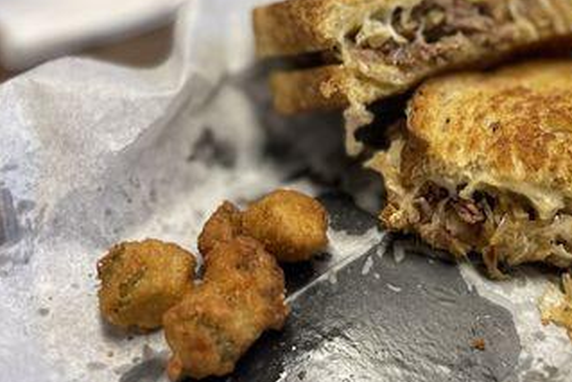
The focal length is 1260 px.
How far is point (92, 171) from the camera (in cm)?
41.3
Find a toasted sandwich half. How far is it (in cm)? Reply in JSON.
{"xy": [563, 171], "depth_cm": 38.8}
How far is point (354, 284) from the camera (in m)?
0.40
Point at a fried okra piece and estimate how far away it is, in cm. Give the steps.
Pixel: (226, 311)
Edge pixels: (176, 379), (266, 251)
Size in pixels = sqrt((266 - 176)^2 + (379 - 251)^2) = 156 px
Real size: about 4.5 cm
Distance = focal length * real size / size in pixels = 1260 * 4.5 / 156 = 36.3 cm
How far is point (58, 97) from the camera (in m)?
0.41
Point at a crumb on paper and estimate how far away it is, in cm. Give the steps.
Pixel: (562, 305)
Edge pixels: (560, 277), (571, 341)
Size in pixels = sqrt((571 - 560)^2 + (341 - 277)^2) = 65 px
Real size: about 2.0 cm
Distance = focal length * real size / size in pixels = 1260 * 2.0 / 65 = 38.8 cm
